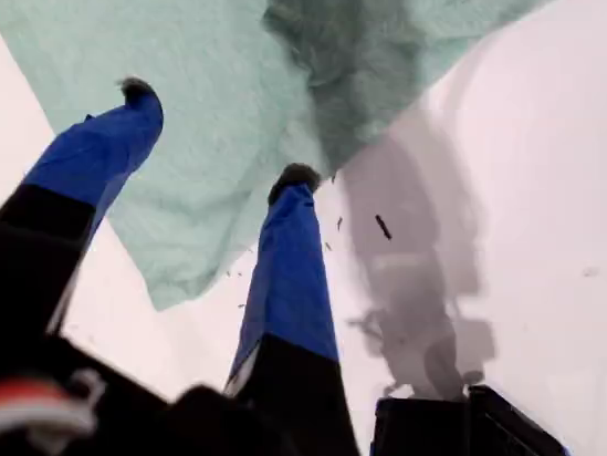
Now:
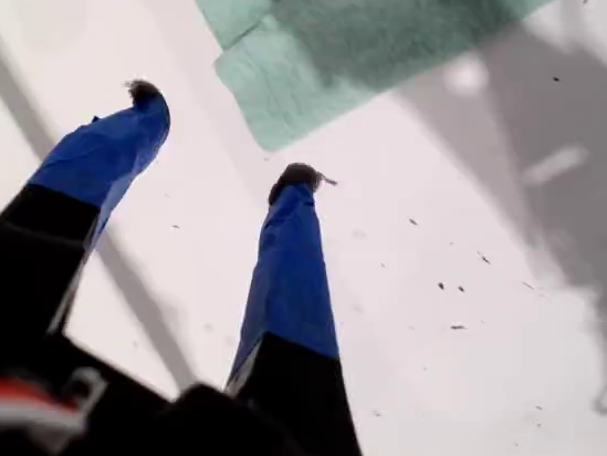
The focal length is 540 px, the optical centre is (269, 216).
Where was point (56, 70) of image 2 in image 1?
out of view
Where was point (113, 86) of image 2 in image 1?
out of view
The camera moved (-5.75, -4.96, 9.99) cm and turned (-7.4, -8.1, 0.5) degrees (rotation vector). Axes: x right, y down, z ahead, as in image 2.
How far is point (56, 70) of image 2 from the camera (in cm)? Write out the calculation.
Same point in image 1: out of view, so can't triangulate
Depth ~ 30.1 cm
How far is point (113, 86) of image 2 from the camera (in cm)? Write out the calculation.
Same point in image 1: out of view, so can't triangulate
Depth ~ 28.7 cm
